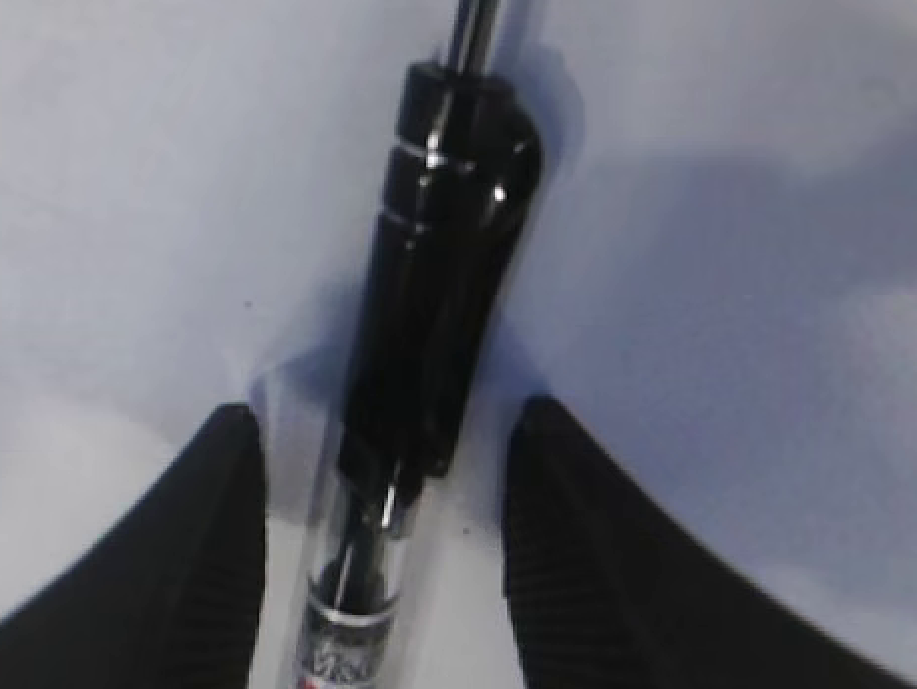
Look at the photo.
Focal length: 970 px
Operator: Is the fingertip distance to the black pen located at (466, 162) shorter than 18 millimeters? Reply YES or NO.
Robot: NO.
